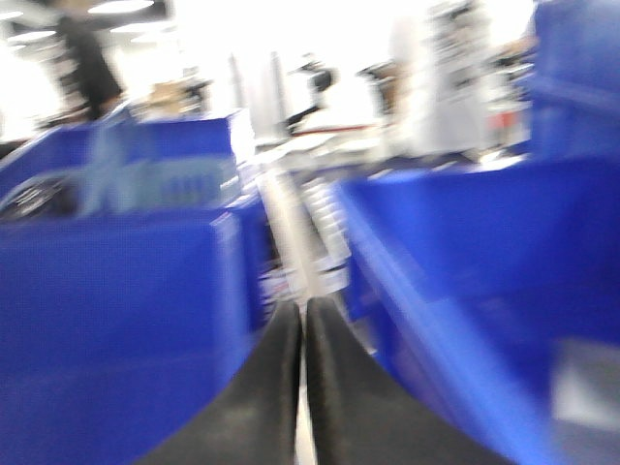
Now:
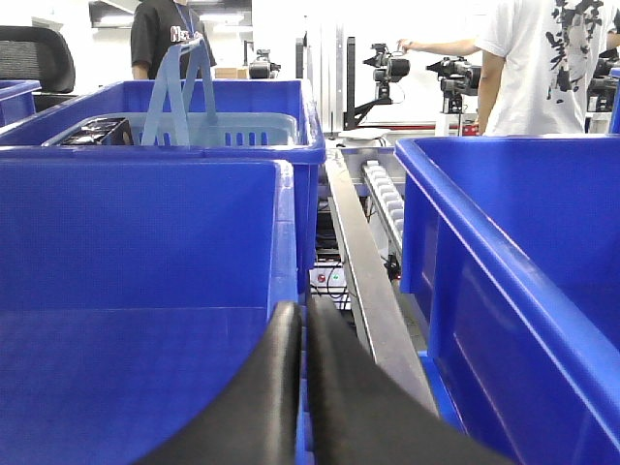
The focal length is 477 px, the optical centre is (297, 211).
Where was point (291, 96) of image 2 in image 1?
[227, 129]
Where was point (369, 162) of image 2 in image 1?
[309, 182]
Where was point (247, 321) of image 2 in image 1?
[207, 366]
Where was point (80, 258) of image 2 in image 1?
[40, 329]
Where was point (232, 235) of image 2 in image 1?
[184, 290]
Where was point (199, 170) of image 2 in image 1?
[147, 235]
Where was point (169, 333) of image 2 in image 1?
[134, 389]
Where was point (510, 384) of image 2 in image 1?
hidden
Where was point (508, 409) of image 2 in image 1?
hidden
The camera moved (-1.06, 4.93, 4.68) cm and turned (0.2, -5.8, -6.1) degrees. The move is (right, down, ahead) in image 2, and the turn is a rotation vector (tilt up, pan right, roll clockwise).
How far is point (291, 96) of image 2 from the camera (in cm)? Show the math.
Match in image 1: (227, 129)
Lens distortion: small
With the camera's turn undone = (227, 129) rotated by (-0.2, 5.8, 6.1) degrees = (285, 127)
Shift in y = 127 - 96 = 31 px
Pixels from centre = 127 - 211 = -84 px
Depth = (focal length * move down - pixels from centre * move ahead) / shift = (477 * 4.93 - (-84) * 4.68) / 31 = (2351.61 - (-393.12)) / 31 = 2744.73 / 31 = 88.5 cm
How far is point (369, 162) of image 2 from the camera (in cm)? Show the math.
Match in image 1: (309, 182)
Lens distortion: small
With the camera's turn undone = (309, 182) rotated by (-0.2, 5.8, 6.1) degrees = (360, 187)
Shift in y = 187 - 162 = 25 px
Pixels from centre = 187 - 211 = -24 px
Depth = (focal length * move down - pixels from centre * move ahead) / shift = (477 * 4.93 - (-24) * 4.68) / 25 = (2351.61 - (-112.32)) / 25 = 2463.93 / 25 = 98.6 cm
